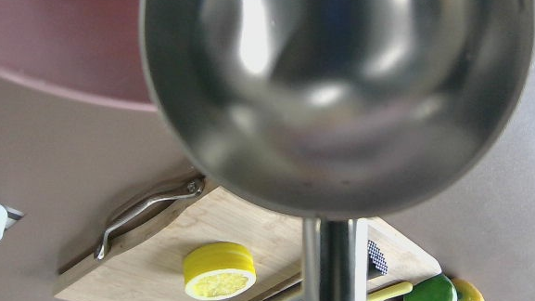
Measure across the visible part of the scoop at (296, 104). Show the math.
Real size ≈ 11.5 cm
Endpoints: (158, 104), (514, 104)
Apparent size = 514 − 158 = 356 px
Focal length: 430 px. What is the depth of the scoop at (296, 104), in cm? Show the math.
Depth = focal length × real size ÷ apparent size = 430 × 11.5 ÷ 356 = 13.9 cm
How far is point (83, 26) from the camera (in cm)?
14.5
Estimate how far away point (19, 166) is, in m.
0.274
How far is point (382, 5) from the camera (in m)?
0.133
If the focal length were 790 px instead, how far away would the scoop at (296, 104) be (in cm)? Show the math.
Depth = focal length × real size ÷ apparent size = 790 × 11.5 ÷ 356 = 25.5 cm
